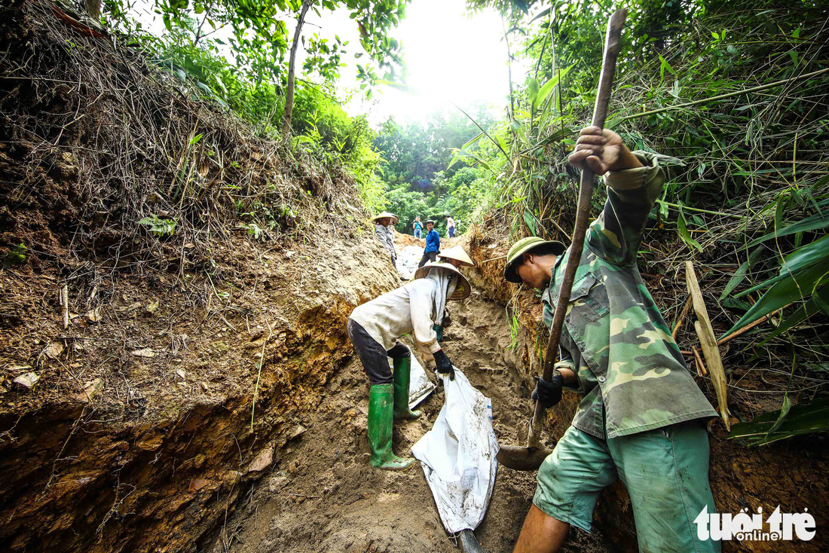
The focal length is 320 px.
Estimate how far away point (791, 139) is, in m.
1.04
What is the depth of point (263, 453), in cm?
131.7
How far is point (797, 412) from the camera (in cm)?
79.5
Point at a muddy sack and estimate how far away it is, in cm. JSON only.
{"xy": [460, 454], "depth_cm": 135.8}
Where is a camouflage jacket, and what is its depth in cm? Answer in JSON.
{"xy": [622, 323], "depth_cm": 95.7}
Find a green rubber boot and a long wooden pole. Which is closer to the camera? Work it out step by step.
Green rubber boot: pixel (383, 429), depth ≈ 150.2 cm
Long wooden pole: pixel (581, 208), depth ≈ 97.4 cm
Comparison: 97.4 < 150.2
Closer to the camera: long wooden pole
